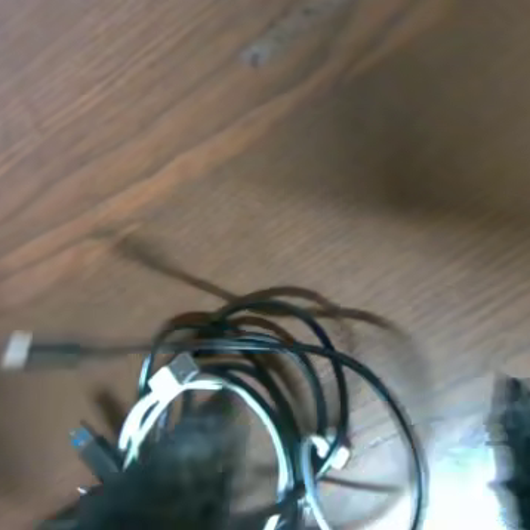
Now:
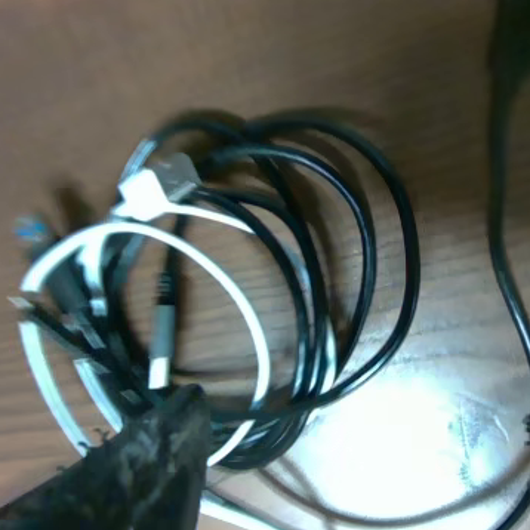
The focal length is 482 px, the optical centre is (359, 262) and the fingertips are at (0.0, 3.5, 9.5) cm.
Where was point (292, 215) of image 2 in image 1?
[262, 369]
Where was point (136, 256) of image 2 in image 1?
[165, 423]
